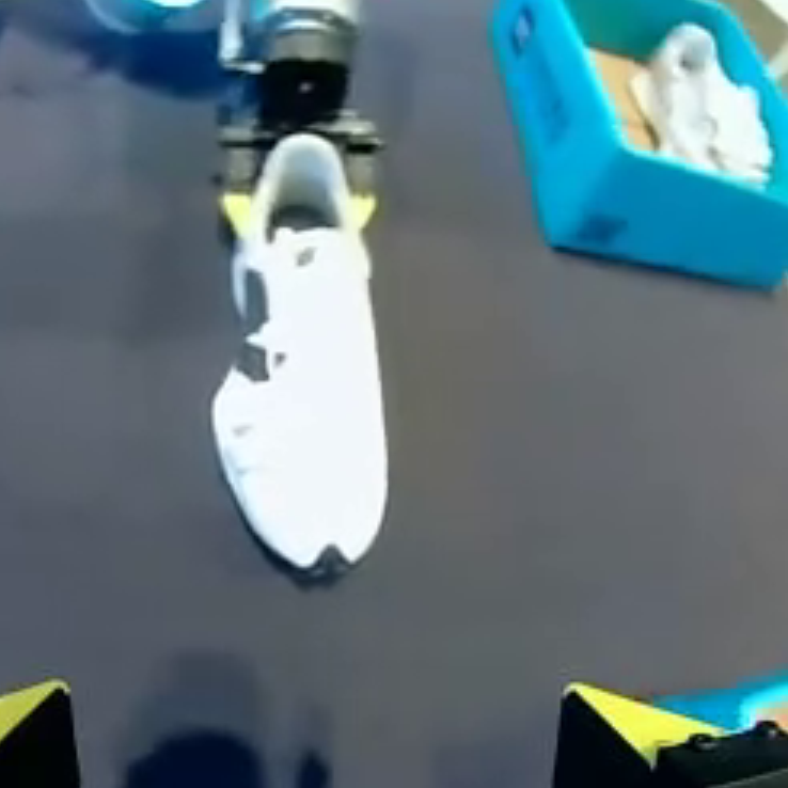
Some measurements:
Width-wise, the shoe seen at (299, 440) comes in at 9.0 centimeters.
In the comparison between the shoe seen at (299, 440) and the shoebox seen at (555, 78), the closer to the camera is the shoe.
